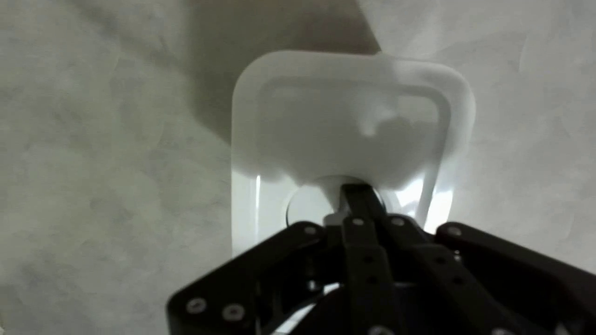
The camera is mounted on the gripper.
[INFO] lens-to-lid at pixel (316, 125) distance: 16.1 cm
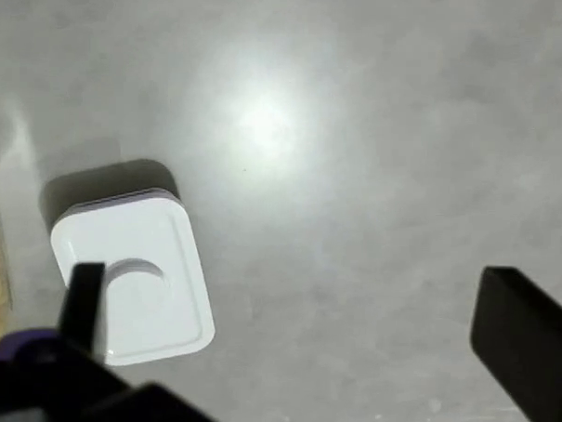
[INFO] lens-to-white lid at pixel (154, 296) distance: 54.8 cm
